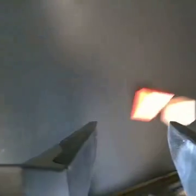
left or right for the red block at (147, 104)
I'd say right.

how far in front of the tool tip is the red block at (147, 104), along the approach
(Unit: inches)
4.9 in from the fingertips.

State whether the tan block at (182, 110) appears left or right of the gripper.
From what I can see, right.

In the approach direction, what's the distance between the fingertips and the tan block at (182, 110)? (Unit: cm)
The tan block at (182, 110) is 11.6 cm ahead.

